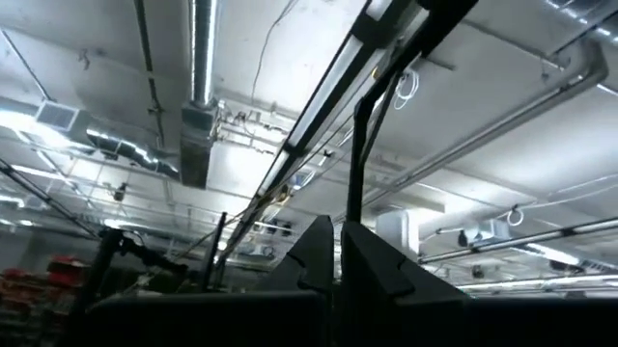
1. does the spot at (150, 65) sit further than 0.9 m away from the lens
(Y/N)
Y
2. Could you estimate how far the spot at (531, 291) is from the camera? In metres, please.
I'd estimate 3.815 m.
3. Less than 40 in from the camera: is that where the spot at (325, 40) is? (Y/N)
N
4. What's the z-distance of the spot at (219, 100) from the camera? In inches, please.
I'd say 90.0 in.
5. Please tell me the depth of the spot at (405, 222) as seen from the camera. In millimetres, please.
Looks like 3170 mm.
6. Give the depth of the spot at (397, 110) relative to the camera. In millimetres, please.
Somewhere near 2005 mm.
